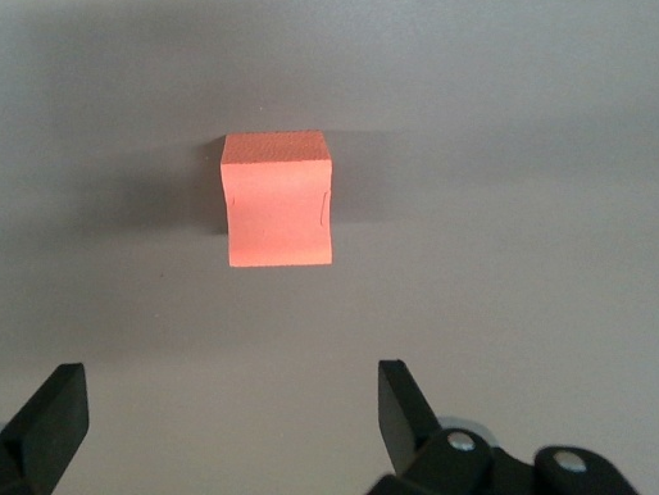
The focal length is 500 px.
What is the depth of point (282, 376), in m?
0.397
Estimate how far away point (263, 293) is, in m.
0.368
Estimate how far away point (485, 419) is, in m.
0.413
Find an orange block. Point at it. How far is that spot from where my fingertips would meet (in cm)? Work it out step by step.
Where the fingertips would meet: pixel (233, 369), depth ≈ 16.4 cm
Orange block: pixel (276, 173), depth ≈ 27.2 cm
Ahead = object depth - fingertip depth = 27.2 - 16.4 = 10.8 cm
Right of the fingertips ≈ 1.6 cm
Down from the fingertips ≈ -6.8 cm
Distance = sqrt(ahead^2 + right^2 + down^2) = sqrt(10.8^2 + 1.6^2 + (-6.8)^2) = 12.9 cm
